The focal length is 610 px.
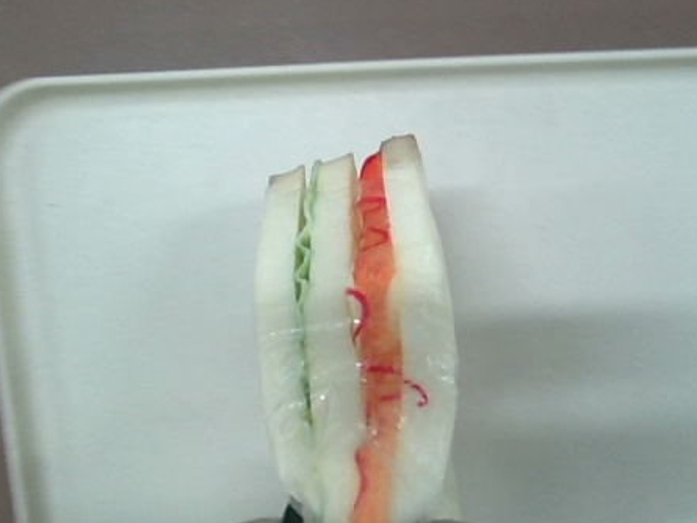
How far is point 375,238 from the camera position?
156mm

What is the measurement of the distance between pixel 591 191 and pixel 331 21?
127mm

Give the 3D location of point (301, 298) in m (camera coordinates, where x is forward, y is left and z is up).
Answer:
(0.152, 0.011, -0.009)

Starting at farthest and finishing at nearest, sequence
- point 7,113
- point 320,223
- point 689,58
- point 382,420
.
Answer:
1. point 7,113
2. point 689,58
3. point 320,223
4. point 382,420

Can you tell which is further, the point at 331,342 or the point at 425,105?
the point at 425,105

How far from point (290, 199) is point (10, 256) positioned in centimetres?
16.0

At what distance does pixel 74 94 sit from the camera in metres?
0.261

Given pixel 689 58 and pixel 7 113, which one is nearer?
pixel 689 58

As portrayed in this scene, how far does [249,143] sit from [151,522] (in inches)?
6.75

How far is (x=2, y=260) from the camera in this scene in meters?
0.268

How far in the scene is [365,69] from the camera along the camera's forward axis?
24.8cm

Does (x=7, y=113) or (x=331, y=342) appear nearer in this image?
(x=331, y=342)

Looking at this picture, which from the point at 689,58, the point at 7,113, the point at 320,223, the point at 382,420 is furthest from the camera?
the point at 7,113

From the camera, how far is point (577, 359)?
251 mm

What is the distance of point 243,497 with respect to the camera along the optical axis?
0.268 metres

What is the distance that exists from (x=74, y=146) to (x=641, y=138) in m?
0.233

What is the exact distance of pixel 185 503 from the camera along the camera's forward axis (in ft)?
0.886

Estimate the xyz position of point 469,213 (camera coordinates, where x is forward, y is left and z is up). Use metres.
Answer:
(0.251, -0.050, 0.020)

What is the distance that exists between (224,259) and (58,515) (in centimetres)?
13.8

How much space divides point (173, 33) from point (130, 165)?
2.19 inches

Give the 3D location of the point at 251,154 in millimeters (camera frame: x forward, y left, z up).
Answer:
(257, 39, 44)

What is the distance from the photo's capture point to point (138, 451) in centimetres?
27.0

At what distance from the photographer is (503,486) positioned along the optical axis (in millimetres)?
257
